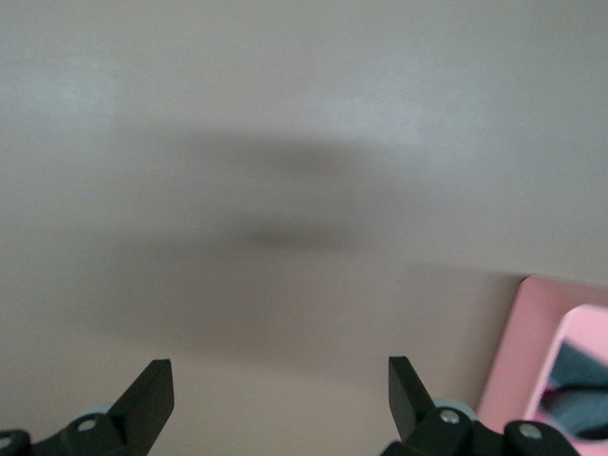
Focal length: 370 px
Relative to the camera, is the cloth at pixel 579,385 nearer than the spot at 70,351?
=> yes
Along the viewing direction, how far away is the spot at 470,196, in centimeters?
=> 40.1 centimeters
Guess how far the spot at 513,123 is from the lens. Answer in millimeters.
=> 378 millimeters
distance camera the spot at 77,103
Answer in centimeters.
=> 42.8 centimeters
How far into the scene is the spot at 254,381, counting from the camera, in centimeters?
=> 49.3 centimeters
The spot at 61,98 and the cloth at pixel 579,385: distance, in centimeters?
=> 68.6 centimeters
